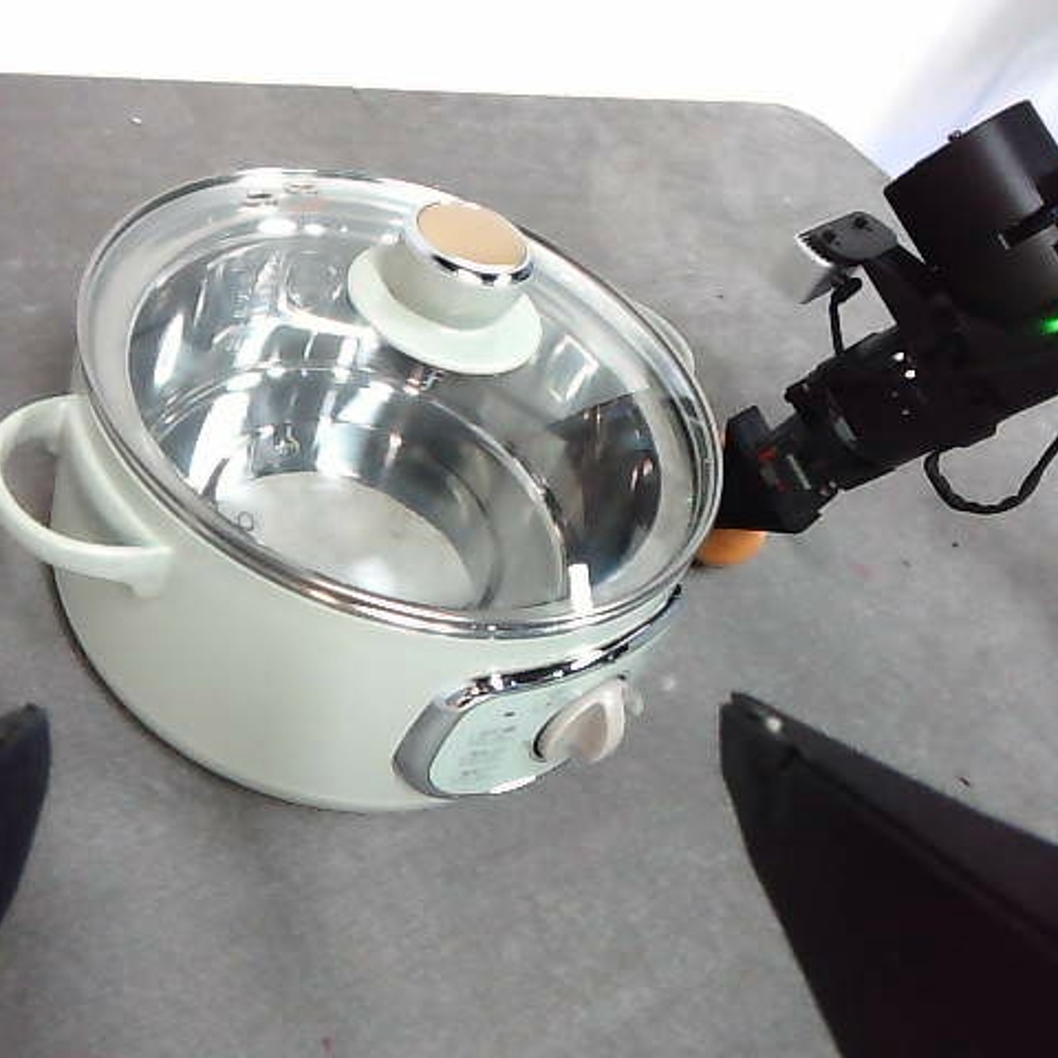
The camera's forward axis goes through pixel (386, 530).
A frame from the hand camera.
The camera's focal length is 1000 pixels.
1. Compute the position of the potato relative to the camera in mm. Axis convention: x right, y down, z forward.
(184, 9, 533)
